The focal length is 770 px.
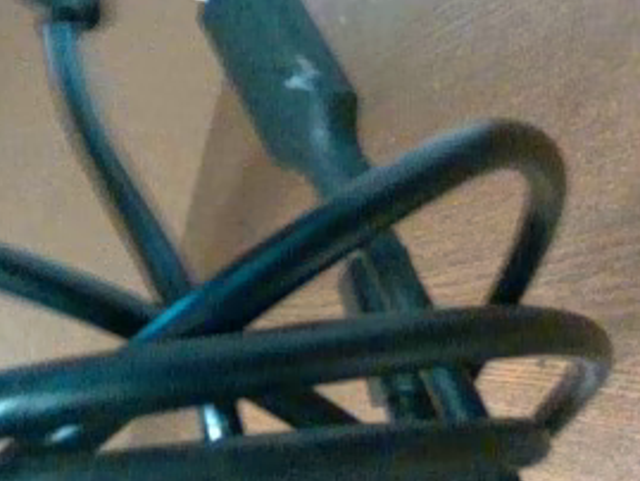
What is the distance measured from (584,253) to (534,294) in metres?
0.029

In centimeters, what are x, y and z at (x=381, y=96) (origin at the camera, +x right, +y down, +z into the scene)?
(4.1, -9.8, 53.0)

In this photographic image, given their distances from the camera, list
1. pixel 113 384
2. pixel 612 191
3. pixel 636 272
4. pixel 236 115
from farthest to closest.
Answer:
pixel 236 115, pixel 612 191, pixel 636 272, pixel 113 384

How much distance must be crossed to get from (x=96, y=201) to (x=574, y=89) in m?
0.687

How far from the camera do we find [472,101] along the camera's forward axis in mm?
420

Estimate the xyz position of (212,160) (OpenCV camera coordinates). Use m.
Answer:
(-0.129, -0.096, 0.925)

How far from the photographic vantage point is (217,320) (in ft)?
0.262

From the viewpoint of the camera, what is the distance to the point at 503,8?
1.371ft

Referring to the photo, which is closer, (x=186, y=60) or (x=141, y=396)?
(x=141, y=396)

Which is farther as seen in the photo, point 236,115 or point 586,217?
point 236,115

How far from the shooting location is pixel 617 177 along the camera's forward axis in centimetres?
30.4

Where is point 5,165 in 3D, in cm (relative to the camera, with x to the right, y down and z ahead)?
(-36.4, -8.7, 87.5)

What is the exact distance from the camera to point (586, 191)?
1.040 ft

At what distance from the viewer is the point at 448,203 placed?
0.411 meters

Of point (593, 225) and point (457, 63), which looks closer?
point (593, 225)

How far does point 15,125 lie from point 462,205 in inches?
25.93

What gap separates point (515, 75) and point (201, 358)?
348 millimetres

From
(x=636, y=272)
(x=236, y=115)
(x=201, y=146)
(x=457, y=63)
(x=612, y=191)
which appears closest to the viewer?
(x=636, y=272)

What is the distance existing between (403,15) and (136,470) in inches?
20.01

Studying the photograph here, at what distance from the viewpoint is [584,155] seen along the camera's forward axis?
325mm

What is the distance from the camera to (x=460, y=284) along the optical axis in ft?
1.237

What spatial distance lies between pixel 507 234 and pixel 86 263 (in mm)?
663

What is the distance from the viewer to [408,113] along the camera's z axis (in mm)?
484
